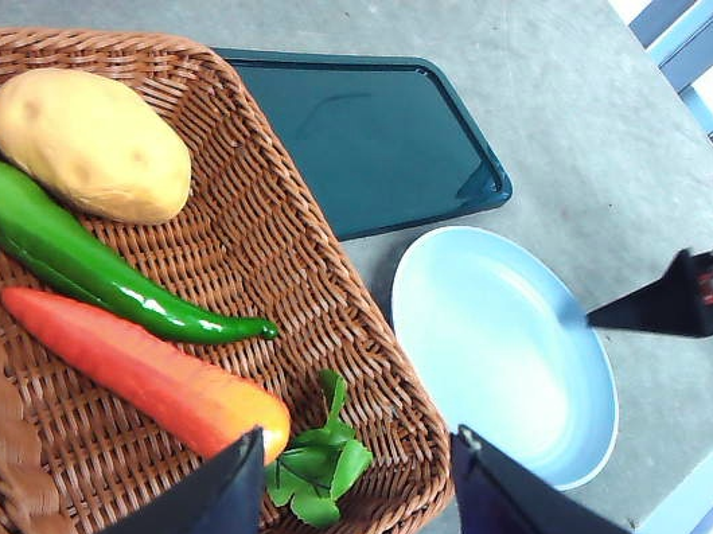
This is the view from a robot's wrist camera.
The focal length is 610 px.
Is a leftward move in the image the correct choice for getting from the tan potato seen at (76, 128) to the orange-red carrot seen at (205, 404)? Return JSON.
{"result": "no"}
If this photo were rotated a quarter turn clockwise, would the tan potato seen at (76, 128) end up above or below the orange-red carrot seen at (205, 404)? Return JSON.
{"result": "above"}
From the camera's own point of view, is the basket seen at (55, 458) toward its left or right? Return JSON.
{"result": "left"}
